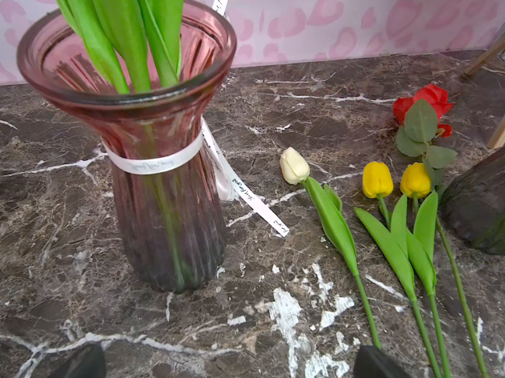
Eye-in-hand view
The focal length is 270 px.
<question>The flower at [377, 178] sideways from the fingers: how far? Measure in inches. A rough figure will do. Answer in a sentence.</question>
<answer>The arm's lateral step to align the jaws with the flower at [377, 178] is 7 in to the right.</answer>
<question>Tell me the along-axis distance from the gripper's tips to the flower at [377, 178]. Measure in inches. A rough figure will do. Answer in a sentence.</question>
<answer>The approach depth from the fingertips to the flower at [377, 178] is about 10 in.</answer>
